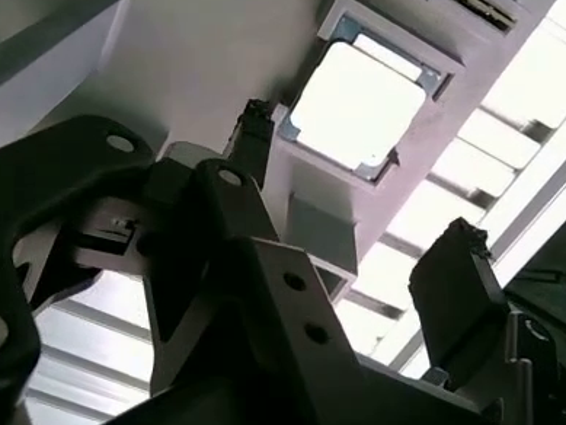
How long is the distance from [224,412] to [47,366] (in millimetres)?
307

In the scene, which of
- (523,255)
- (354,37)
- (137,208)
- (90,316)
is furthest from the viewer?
(90,316)

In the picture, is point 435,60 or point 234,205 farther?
point 435,60

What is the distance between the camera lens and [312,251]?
0.238 m

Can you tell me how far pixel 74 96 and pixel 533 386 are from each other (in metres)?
0.214

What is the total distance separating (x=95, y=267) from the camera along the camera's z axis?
4.00 inches

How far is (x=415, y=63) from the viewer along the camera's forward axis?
0.720 feet

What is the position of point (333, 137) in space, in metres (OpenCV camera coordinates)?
(0.021, -0.030, 0.234)

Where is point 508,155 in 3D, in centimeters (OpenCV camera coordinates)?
(10.2, -2.6, 25.8)

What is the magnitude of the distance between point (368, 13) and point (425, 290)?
11.3 cm

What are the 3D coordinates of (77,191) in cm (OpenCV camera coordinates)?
(-3.2, -0.3, 9.2)

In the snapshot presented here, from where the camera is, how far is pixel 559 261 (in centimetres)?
130.2

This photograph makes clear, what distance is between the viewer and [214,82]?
0.784 ft

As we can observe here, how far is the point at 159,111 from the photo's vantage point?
0.809 feet

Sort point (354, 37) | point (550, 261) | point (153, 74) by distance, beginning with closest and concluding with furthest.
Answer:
point (354, 37), point (153, 74), point (550, 261)

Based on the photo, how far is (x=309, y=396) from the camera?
0.221ft

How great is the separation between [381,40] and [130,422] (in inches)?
7.22

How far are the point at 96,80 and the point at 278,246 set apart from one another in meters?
0.176

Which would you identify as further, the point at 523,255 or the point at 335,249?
the point at 523,255

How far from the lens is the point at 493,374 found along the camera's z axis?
103mm

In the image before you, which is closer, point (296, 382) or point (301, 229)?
point (296, 382)

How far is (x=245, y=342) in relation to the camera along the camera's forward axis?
8.2cm

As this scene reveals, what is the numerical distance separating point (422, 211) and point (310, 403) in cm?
22.0
